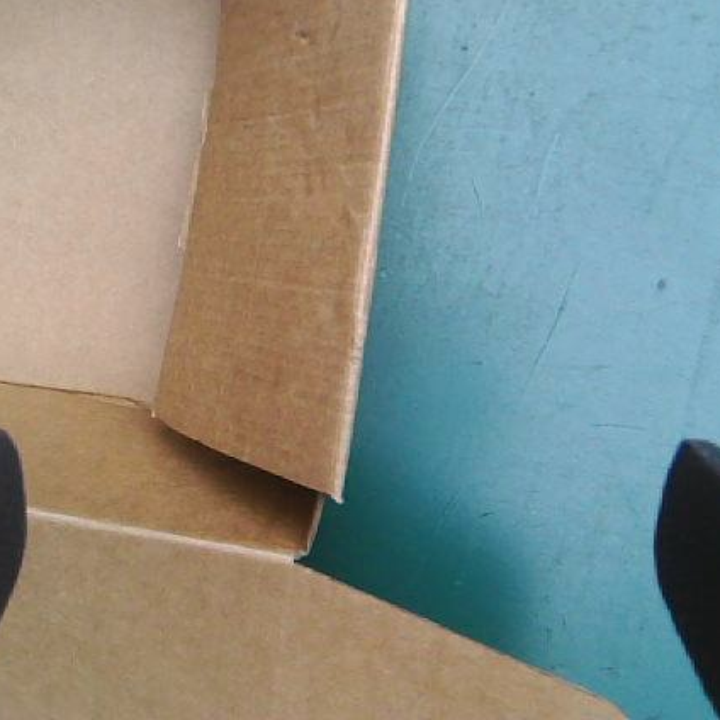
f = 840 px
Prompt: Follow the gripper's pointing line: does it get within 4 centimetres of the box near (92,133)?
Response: No.

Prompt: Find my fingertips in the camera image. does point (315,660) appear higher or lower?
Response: Lower.

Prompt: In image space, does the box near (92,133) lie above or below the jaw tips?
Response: Above.

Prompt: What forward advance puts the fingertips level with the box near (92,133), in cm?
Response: Approximately 22.5 centimetres.

